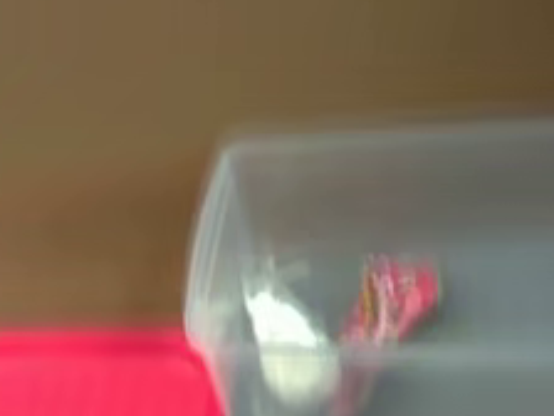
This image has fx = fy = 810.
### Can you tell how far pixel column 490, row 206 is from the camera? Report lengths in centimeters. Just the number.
55.0

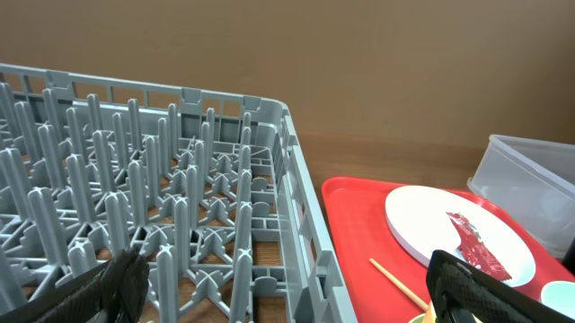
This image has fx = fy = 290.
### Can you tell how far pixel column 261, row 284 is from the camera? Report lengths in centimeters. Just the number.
26.2

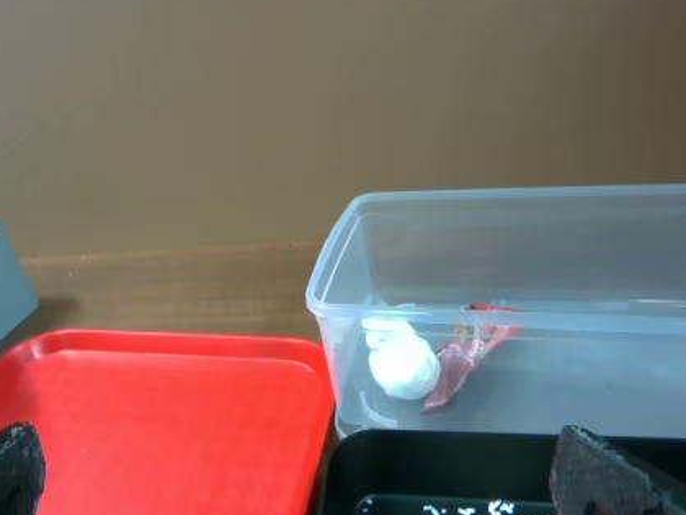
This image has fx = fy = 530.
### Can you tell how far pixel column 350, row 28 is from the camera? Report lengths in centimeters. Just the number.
54.0

